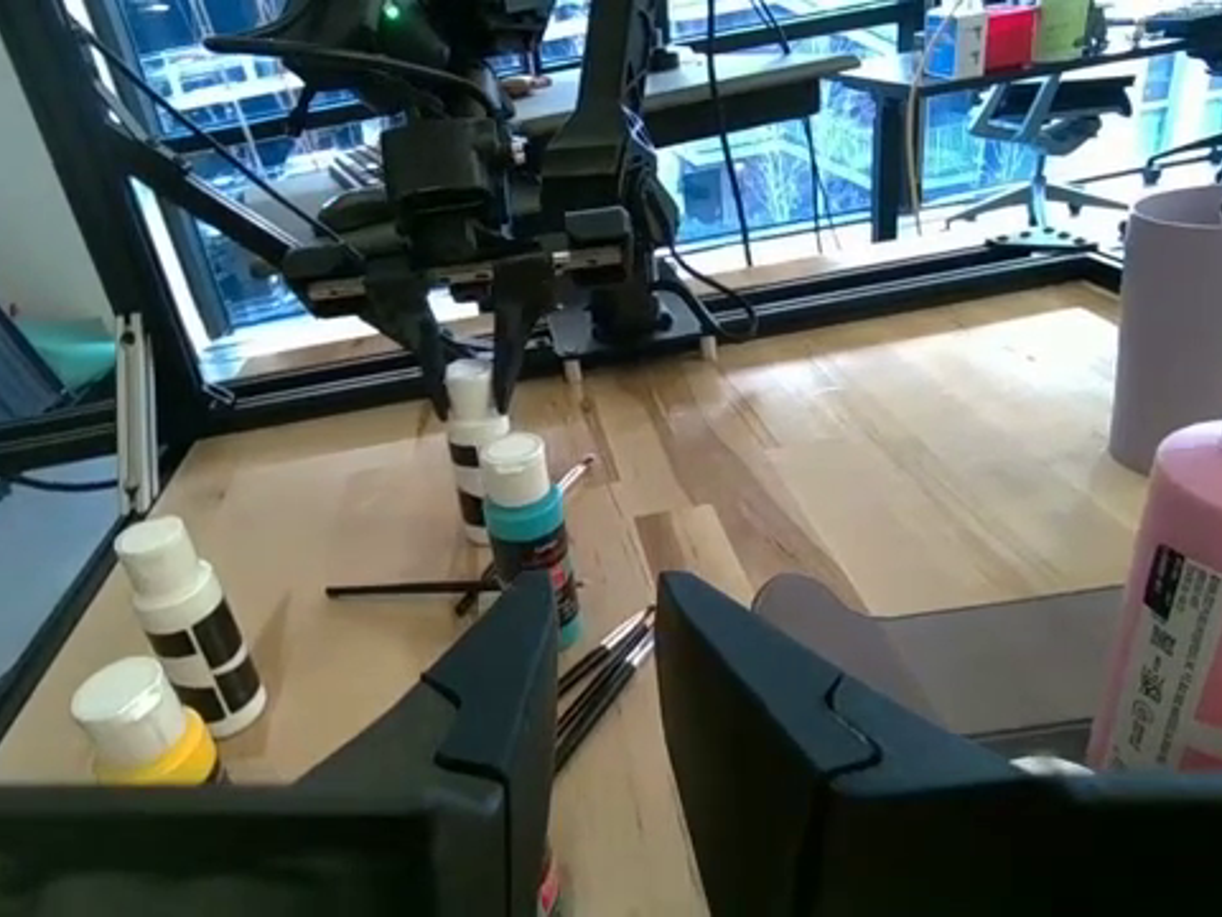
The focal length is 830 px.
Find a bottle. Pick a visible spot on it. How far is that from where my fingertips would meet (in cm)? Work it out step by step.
Where the fingertips would meet: at (618, 597), depth ≈ 10.9 cm
Bottle: at (525, 513), depth ≈ 34.4 cm
Ahead = object depth - fingertip depth = 34.4 - 10.9 = 23.5 cm
Right of the fingertips ≈ -1.6 cm
Down from the fingertips ≈ 0.5 cm
Total distance = √(ahead² + right² + down²) = √(23.5² + (-1.6)² + 0.5²) = 23.6 cm
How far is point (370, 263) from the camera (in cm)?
43.5
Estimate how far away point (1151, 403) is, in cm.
40.4
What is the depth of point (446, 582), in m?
0.43
